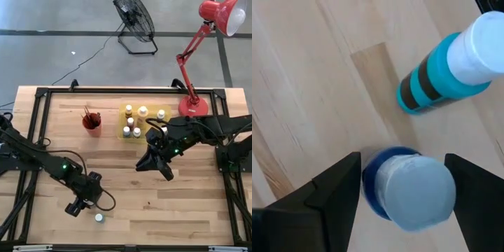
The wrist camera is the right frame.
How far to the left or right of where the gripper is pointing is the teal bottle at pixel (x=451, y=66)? 2.2 cm right
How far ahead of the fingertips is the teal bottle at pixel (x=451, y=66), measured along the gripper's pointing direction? 1.5 cm
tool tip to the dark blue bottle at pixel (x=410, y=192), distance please 2.7 cm
